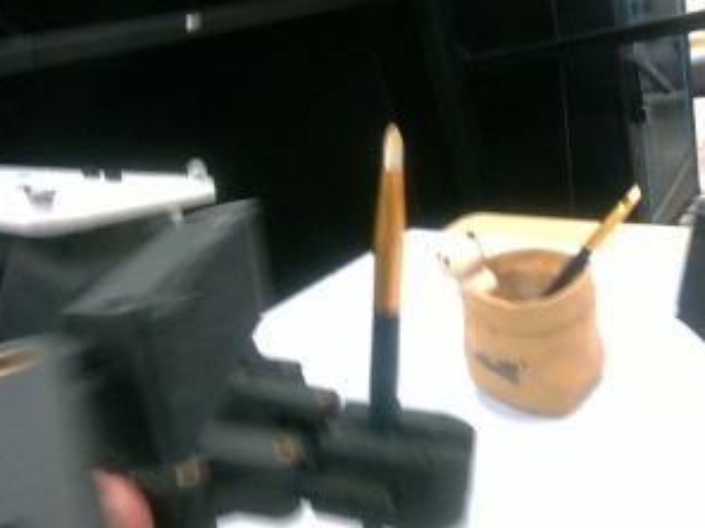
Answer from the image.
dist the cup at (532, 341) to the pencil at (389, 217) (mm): 170
